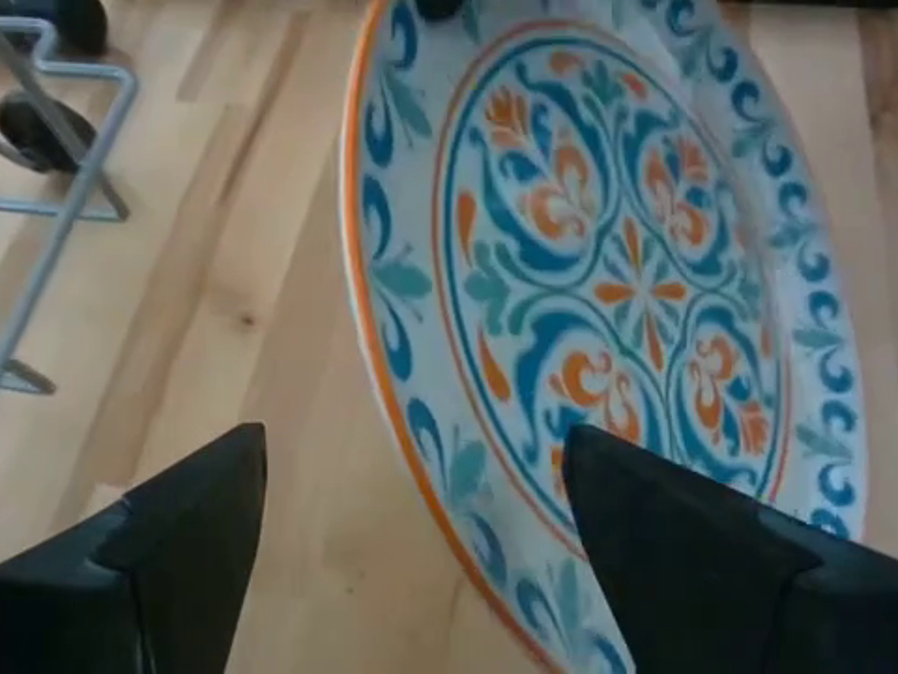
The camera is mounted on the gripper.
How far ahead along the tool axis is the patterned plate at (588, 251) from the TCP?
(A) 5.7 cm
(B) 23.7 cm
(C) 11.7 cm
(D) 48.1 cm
(A) 5.7 cm
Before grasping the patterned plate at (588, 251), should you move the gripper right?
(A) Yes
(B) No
(A) Yes
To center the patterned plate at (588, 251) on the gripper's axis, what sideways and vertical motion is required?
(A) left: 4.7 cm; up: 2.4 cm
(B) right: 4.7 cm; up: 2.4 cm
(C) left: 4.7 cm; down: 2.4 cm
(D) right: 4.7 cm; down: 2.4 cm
(B) right: 4.7 cm; up: 2.4 cm
